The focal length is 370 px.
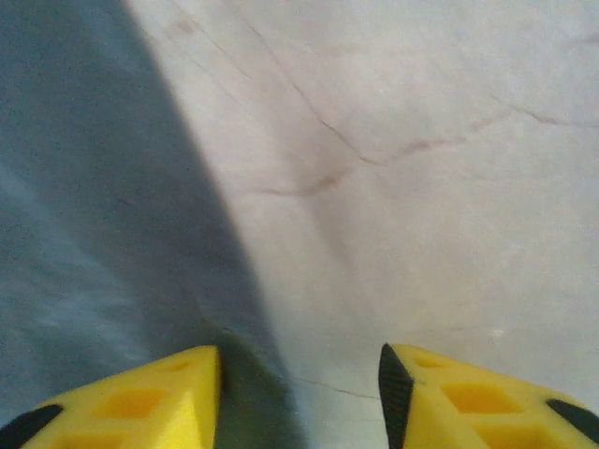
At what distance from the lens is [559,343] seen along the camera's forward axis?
91mm

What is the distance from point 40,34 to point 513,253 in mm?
137

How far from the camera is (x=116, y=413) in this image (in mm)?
71

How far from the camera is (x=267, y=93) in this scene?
0.092 meters

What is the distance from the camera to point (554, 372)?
9.2 cm

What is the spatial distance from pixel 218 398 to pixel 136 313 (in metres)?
0.037

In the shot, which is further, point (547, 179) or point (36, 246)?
point (36, 246)

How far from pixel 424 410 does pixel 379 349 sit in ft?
0.117

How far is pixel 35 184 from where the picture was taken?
0.108 m

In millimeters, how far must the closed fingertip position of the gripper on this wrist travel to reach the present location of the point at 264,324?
17

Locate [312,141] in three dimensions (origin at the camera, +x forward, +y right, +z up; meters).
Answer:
(0.092, 0.004, 0.021)

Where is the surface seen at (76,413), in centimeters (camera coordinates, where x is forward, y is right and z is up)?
(6.2, -3.7, -3.2)

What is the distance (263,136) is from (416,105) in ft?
0.124

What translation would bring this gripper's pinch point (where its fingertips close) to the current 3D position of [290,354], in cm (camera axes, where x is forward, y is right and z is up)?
(1.2, -0.3, -0.1)

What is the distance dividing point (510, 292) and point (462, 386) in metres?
0.033

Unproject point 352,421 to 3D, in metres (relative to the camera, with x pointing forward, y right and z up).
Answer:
(0.105, 0.016, -0.056)

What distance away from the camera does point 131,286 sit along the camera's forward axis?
108 mm

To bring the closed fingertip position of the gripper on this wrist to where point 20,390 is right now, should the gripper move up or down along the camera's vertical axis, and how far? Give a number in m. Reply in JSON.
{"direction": "down", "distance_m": 0.019}

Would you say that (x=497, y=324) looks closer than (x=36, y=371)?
Yes

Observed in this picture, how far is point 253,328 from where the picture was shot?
0.343 feet

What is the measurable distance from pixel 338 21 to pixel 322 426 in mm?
109

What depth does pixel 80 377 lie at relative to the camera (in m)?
0.115

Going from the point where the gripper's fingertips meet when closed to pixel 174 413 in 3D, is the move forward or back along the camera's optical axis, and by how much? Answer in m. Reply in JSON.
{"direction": "back", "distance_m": 0.030}

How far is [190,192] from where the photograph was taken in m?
0.100
